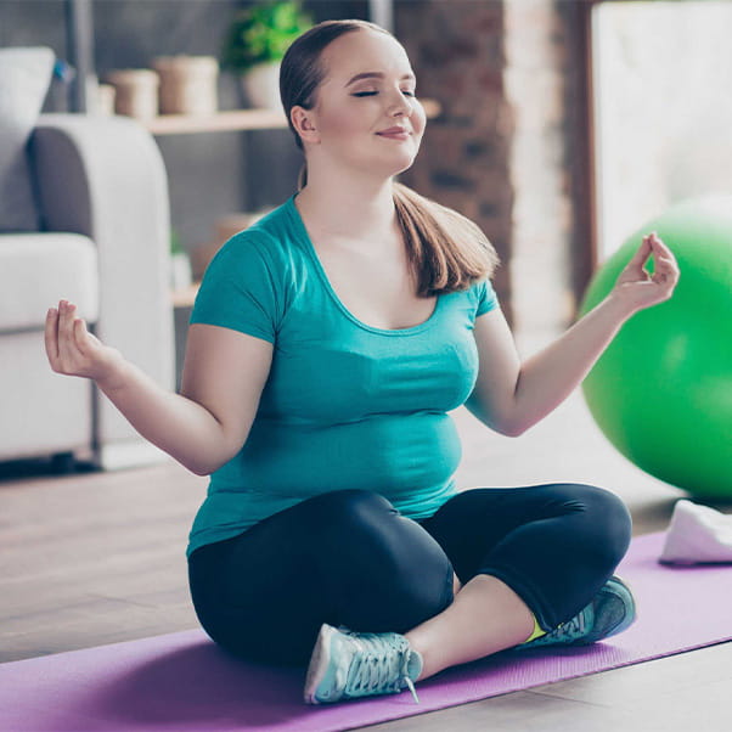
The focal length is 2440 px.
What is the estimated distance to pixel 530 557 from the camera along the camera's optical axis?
2.70 m

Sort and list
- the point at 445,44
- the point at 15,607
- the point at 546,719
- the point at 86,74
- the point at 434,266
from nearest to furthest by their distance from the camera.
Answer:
the point at 546,719 < the point at 434,266 < the point at 15,607 < the point at 86,74 < the point at 445,44

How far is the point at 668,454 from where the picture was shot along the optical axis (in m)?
4.02

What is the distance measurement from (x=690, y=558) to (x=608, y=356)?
2.09 ft

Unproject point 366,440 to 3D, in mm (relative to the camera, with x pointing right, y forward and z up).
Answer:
(1, 2752, -84)

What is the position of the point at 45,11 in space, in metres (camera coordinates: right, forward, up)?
(-0.91, 6.94, 1.01)

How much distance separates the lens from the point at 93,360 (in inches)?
95.2

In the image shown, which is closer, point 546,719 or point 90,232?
point 546,719

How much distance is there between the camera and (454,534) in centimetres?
289

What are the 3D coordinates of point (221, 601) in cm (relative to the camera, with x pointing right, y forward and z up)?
(-16, 274, -26)

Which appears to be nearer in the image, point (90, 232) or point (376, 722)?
point (376, 722)

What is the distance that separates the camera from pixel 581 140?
312 inches

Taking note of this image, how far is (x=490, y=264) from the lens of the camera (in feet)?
9.96

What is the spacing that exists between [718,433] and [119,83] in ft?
10.4

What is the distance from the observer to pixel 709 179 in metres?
7.81

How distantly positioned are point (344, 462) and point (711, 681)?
0.48 meters

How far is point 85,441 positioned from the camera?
507 centimetres

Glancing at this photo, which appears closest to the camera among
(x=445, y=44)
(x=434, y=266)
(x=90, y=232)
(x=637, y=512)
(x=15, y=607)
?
(x=434, y=266)

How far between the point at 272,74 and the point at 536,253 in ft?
4.04

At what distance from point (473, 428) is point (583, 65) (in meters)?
2.41

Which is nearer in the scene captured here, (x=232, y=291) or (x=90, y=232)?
(x=232, y=291)

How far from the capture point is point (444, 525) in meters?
2.90

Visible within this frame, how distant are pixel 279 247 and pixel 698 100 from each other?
523 cm
